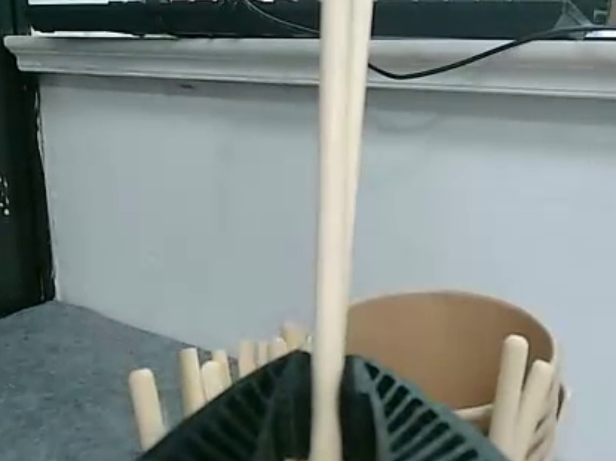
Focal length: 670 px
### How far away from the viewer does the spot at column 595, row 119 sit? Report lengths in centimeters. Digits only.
36.8

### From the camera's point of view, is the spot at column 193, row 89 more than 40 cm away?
Yes.

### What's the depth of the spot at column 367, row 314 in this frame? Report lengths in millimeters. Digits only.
218

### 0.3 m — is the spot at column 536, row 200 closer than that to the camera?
No.

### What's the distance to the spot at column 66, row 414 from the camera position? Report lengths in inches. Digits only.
19.0

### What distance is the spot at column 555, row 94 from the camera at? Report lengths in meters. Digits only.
0.357

